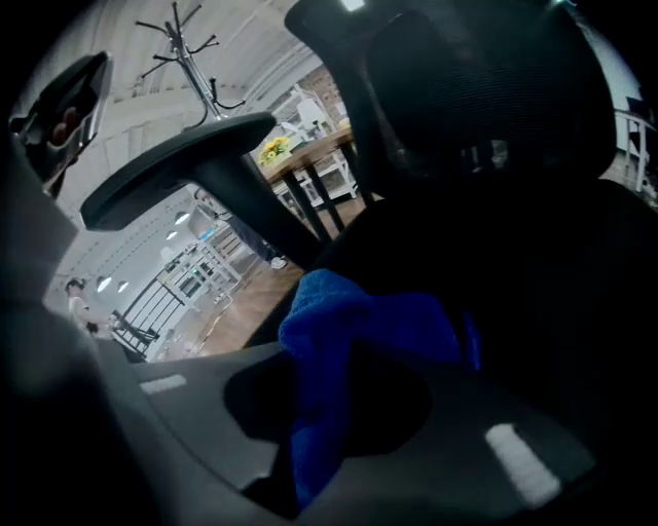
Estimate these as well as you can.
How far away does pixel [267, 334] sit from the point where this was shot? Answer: 13.6 cm
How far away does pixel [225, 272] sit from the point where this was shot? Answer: 221.2 cm
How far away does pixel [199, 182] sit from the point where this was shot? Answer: 14.0 cm
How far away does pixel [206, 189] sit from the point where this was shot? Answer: 14.7 cm
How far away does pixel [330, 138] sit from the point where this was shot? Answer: 48.3 cm
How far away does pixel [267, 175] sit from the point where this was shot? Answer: 56.4 cm
